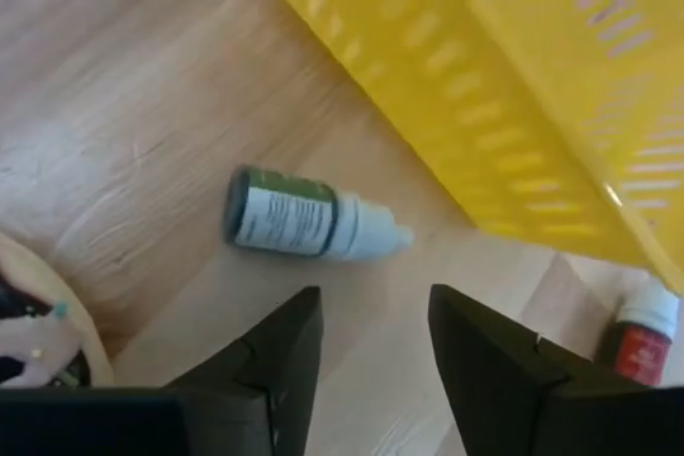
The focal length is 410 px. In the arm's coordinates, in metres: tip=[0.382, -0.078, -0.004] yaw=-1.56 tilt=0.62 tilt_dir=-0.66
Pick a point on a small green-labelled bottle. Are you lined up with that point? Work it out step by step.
Small green-labelled bottle: pixel (312, 228)
Spot straight below the gripper: (369, 302)
Offset right in the picture ≈ -0.023 m
Offset up in the picture ≈ 0.018 m
Picture right, in the arm's axes = (cos(yaw), sin(yaw)) = (cos(-1.56), sin(-1.56)) = (0.011, -1.000)
Picture up, in the arm's axes = (-sin(yaw), cos(yaw)) = (1.000, 0.011)
Move = offset right · picture right + offset up · picture up = -0.023 · (0.011, -1.000) + 0.018 · (1.000, 0.011) = (0.018, 0.023) m
Target = tip + move = (0.382, -0.078) + (0.018, 0.023) = (0.400, -0.055) m
Distance to move = √(0.018² + 0.023²) = 0.029 m
Lined up (within 0.02 m)? 0.029 ≥ 0.02, so no
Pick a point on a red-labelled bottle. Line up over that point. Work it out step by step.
Red-labelled bottle: pixel (637, 345)
Spot straight below the gripper: (369, 302)
Offset right in the picture ≈ 0.098 m
Offset up in the picture ≈ -0.016 m
Picture right, in the arm's axes = (cos(yaw), sin(yaw)) = (cos(-1.56), sin(-1.56)) = (0.011, -1.000)
Picture up, in the arm's axes = (-sin(yaw), cos(yaw)) = (1.000, 0.011)
Move = offset right · picture right + offset up · picture up = 0.098 · (0.011, -1.000) + (-0.016) · (1.000, 0.011) = (-0.015, -0.098) m
Target = tip + move = (0.382, -0.078) + (-0.015, -0.098) = (0.367, -0.176) m
Distance to move = √((-0.015)² + (-0.098)²) = 0.099 m
Lined up to begin with (within 0.02 m)? 0.099 ≥ 0.02, so no
